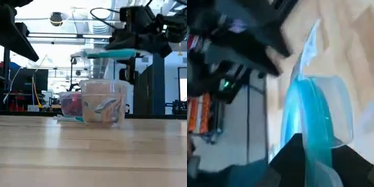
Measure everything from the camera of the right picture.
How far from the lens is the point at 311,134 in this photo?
3.56 inches

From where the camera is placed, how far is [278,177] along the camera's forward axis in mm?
67

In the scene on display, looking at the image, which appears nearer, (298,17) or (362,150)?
(362,150)

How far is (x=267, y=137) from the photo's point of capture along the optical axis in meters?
0.539

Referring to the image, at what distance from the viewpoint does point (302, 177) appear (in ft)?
0.220

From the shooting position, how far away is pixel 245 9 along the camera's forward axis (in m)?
0.226

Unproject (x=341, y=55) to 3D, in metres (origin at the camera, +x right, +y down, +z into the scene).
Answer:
(0.087, -0.054, 0.366)

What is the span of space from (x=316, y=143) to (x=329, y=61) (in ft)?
1.024

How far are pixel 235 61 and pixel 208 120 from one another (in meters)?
3.444

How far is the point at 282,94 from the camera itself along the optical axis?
1.698ft

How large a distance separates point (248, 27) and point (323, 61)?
0.200 metres

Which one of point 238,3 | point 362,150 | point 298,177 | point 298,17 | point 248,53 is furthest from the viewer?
point 298,17

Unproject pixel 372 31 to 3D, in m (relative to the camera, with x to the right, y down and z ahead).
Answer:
(0.115, -0.077, 0.317)

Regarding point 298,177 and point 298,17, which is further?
point 298,17

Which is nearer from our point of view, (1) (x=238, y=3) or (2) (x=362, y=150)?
(1) (x=238, y=3)

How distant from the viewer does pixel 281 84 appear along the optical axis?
533 mm

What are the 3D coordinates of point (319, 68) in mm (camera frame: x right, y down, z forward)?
(62, -40, 412)

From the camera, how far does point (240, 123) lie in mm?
3095

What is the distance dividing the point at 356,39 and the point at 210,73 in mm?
194

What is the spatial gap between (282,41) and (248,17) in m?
0.036

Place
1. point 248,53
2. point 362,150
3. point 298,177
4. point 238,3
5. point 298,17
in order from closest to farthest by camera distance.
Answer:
point 298,177 → point 238,3 → point 248,53 → point 362,150 → point 298,17

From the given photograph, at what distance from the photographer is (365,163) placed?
75 mm

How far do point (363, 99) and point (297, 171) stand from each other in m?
0.253
